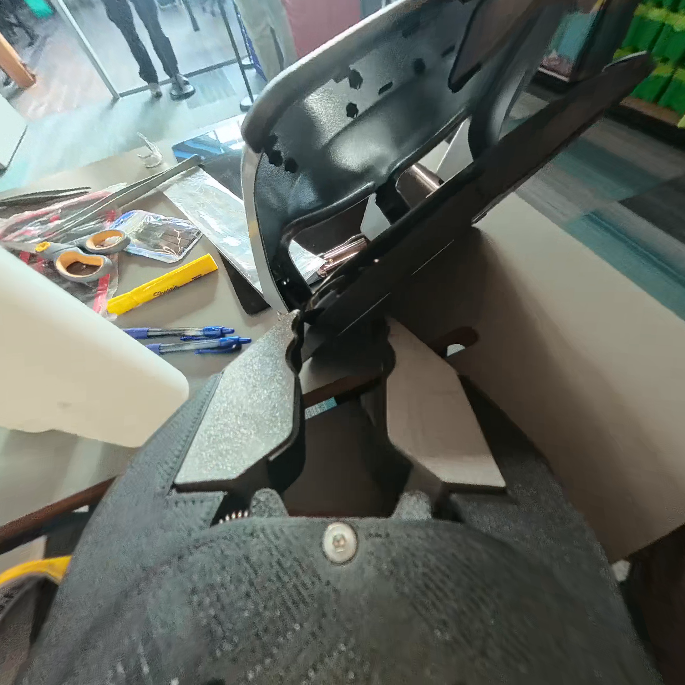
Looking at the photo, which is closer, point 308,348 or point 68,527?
point 308,348

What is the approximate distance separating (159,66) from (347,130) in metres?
4.674

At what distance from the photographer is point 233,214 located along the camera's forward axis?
0.379 m

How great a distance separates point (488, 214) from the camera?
329 millimetres

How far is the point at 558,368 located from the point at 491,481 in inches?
8.68

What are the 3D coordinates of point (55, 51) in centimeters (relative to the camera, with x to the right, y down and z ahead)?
(-416.9, -423.1, 417.4)

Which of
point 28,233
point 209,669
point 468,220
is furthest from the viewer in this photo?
point 28,233

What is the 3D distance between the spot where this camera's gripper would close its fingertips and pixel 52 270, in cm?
42.1

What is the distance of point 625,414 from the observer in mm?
209

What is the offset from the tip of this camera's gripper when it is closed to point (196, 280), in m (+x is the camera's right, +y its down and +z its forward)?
(-0.168, -0.056, 0.178)

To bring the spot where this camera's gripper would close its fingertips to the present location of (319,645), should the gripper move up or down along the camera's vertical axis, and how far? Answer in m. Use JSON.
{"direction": "down", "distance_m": 0.057}

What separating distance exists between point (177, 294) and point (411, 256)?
11.93 inches

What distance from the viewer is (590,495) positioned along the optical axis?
188 mm

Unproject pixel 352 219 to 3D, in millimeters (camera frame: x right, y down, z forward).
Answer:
(12, -150, 350)

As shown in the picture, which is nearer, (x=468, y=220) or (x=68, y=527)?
(x=468, y=220)

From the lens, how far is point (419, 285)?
0.956ft

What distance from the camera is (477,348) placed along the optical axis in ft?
0.818

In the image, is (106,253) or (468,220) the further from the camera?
(106,253)

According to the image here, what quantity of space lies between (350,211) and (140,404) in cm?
30.2

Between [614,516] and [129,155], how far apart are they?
0.777 meters

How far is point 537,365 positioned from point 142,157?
2.077 ft

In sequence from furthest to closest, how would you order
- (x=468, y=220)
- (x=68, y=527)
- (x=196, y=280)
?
(x=196, y=280) → (x=68, y=527) → (x=468, y=220)

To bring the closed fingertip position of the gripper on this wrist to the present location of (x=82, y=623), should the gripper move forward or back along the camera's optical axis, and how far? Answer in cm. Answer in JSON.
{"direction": "back", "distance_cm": 10.8}

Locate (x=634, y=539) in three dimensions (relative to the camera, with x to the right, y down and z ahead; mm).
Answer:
(176, 119, 174)

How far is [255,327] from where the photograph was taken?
28.9 cm

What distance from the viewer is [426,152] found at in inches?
7.57

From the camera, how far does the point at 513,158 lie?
0.340ft
